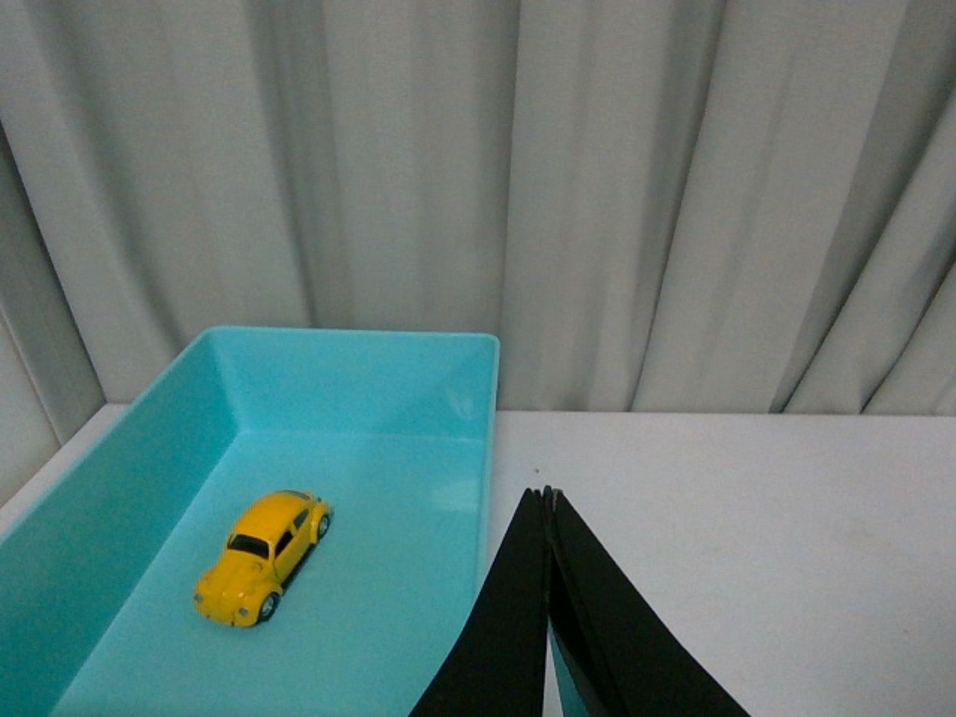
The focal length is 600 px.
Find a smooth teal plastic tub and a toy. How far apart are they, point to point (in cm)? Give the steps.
Smooth teal plastic tub: pixel (369, 634), depth ≈ 36.4 cm
Toy: pixel (274, 537), depth ≈ 37.8 cm
Difference across the image ≈ 8.4 cm
Depth difference = 37.8 − 36.4 = 1.4 cm
Total distance = √(difference across the image² + depth difference²) = √(8.4² + 1.4²) = 8.5 cm
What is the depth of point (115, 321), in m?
0.518
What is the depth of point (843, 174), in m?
0.419
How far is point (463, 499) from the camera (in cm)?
46.4
